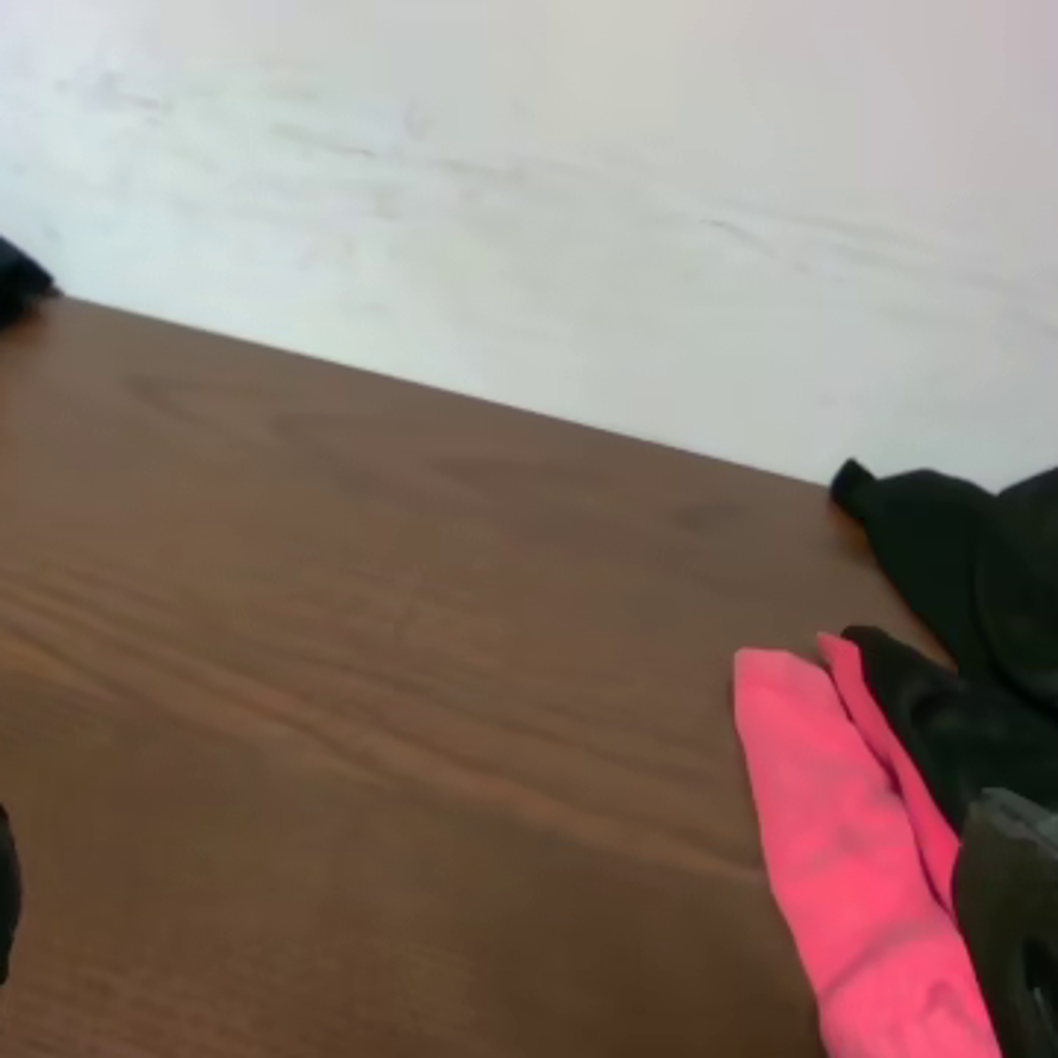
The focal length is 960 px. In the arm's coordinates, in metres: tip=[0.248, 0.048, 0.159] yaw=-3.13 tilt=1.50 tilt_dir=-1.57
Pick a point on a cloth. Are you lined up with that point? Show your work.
Cloth: pixel (871, 924)
Going straight down, the gripper lands: below the picture
Error right in the picture ≈ 0.147 m
Error up in the picture ≈ 0.139 m
Picture right, in the arm's axes = (cos(yaw), sin(yaw)) = (cos(-3.13), sin(-3.13)) = (-1.000, -0.012)
Picture up, in the arm's axes = (-sin(yaw), cos(yaw)) = (0.012, -1.000)
Move = error right × picture right + error up × picture up = 0.147 × (-1.000, -0.012) + 0.139 × (0.012, -1.000) = (-0.145, -0.141) m
Goal = tip + move = (0.248, 0.048) + (-0.145, -0.141) = (0.103, -0.093) m
Length of the move = √((-0.145)² + (-0.141)²) = 0.202 m
Lined up (within 0.02 m)? 0.202 ≥ 0.02, so no
